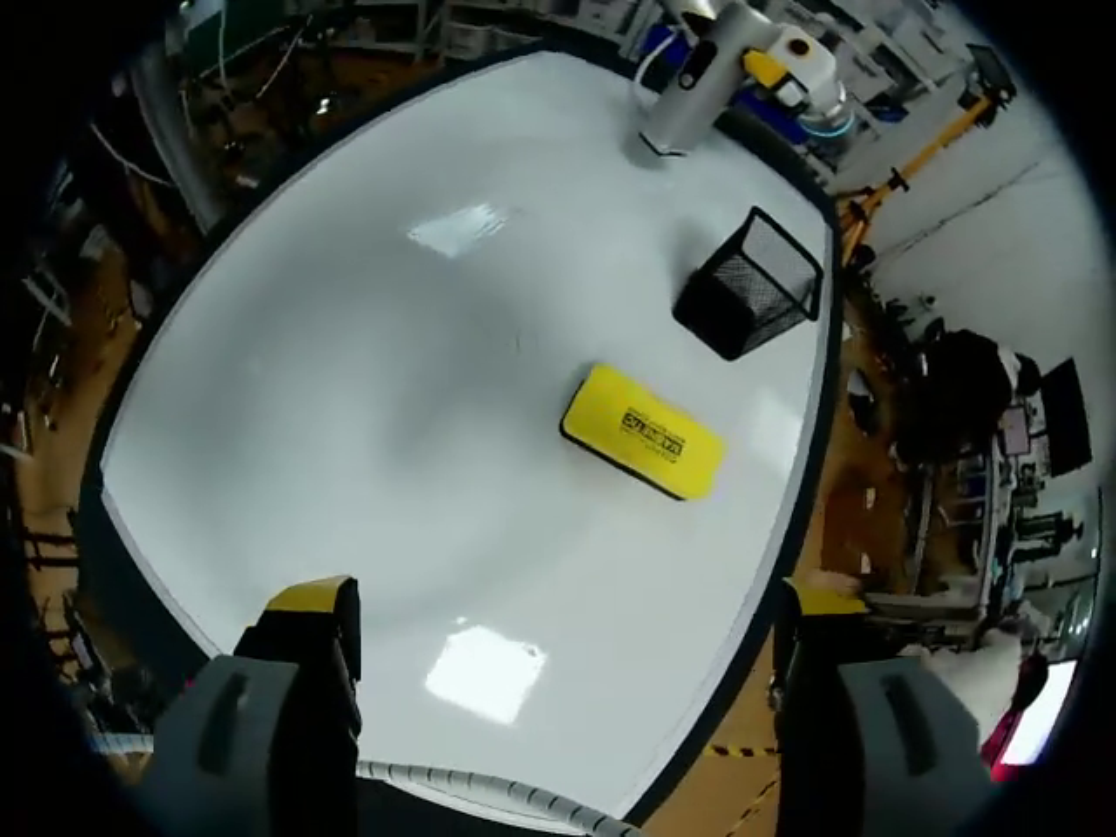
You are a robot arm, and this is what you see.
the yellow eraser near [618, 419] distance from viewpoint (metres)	0.23
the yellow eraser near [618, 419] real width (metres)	0.05
